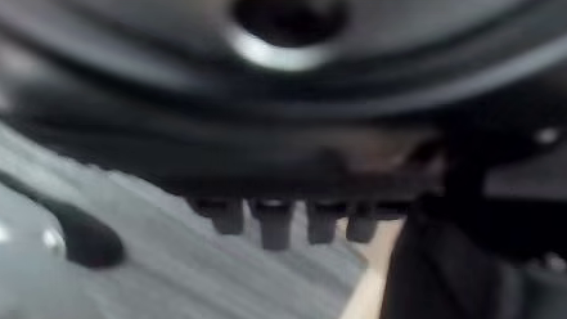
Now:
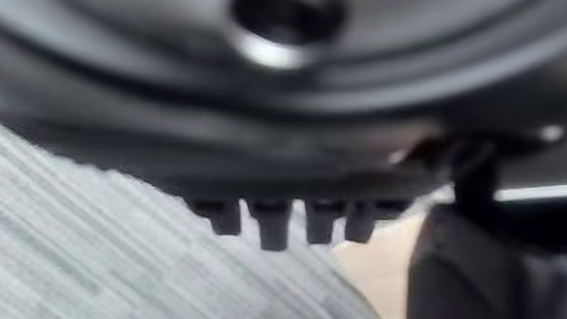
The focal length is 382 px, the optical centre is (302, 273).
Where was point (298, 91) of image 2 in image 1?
moved
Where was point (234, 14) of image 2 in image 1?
on the gripper
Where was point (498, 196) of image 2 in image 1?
moved
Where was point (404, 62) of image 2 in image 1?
moved
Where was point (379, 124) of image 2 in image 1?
on the gripper
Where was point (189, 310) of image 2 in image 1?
[46, 162]
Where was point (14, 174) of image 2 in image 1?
out of view
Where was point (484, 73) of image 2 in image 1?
moved
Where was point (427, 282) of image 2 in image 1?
on the gripper
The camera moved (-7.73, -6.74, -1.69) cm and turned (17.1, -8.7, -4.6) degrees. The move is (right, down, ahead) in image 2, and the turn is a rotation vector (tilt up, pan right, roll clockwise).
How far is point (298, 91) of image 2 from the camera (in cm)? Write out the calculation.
Same point in image 1: it moved, so can't triangulate
Estimated depth ≈ 4.5 cm
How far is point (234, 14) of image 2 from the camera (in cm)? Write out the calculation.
Same point in image 1: it moves with the camera, so can't triangulate
Estimated depth ≈ 4.1 cm
